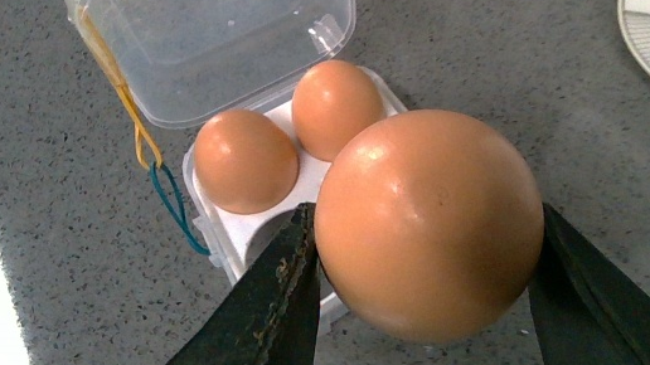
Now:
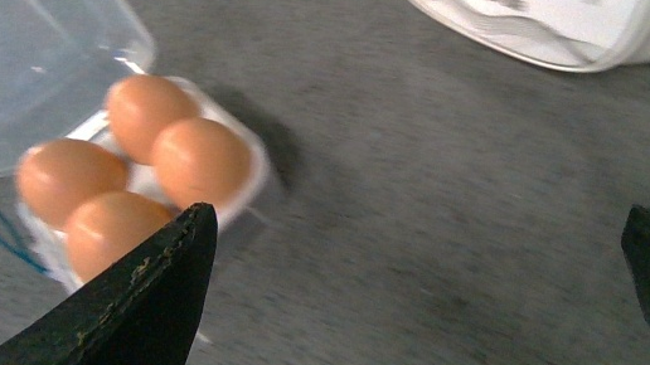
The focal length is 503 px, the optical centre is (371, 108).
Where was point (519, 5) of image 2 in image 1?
out of view
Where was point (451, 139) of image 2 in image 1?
[649, 223]
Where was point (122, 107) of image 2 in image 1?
[316, 90]
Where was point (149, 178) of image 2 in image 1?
[322, 175]
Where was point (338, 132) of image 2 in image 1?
hidden
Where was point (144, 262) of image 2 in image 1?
on the gripper
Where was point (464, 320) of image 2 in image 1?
out of view
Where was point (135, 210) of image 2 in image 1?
hidden
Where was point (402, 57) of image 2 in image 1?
[597, 109]
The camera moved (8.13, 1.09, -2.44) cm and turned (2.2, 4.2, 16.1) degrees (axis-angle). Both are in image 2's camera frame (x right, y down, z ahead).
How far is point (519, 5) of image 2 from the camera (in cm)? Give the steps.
Same point in image 1: out of view, so can't triangulate
Depth by eye ≈ 23.5 cm
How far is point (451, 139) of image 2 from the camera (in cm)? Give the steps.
Same point in image 1: (649, 223)
Lens distortion: small
With the camera's turn undone = (649, 223) rotated by (-2.2, -4.2, -16.1) degrees = (627, 164)
Parallax in x = 627 − 451 = 176 px
Pixels from centre = 627 − 371 = 256 px
Depth = (focal length × move right − pixels from centre × move ahead) ÷ parallax = (503 × 8.13 − 256 × (-2.44)) ÷ 176 = (4089.39 − (-624.64)) ÷ 176 = 4714.03 ÷ 176 = 26.8 cm
